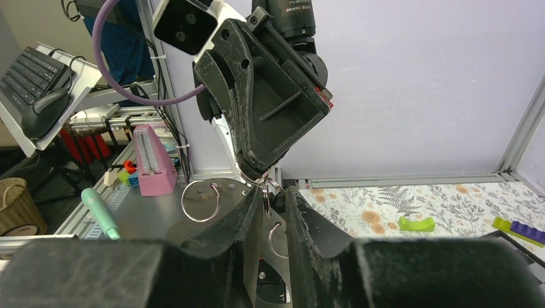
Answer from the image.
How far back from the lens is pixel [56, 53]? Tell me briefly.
Somewhere near 62.4 centimetres.
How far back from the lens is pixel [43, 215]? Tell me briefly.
Somewhere near 195.2 centimetres.
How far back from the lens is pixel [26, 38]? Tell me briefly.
Somewhere near 224.2 centimetres.
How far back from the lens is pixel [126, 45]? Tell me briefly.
Somewhere near 126.5 centimetres.
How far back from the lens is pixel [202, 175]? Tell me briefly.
Somewhere near 88.7 centimetres.
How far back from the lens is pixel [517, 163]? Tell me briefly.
Somewhere near 85.0 centimetres.
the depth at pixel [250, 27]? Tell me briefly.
It's about 21.0 centimetres away.
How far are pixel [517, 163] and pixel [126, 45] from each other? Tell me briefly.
Close to 158.6 centimetres.
